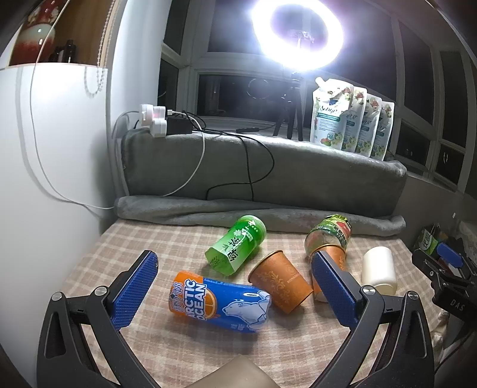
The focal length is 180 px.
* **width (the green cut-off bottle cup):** 53 millimeters
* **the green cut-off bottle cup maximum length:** 120 millimeters
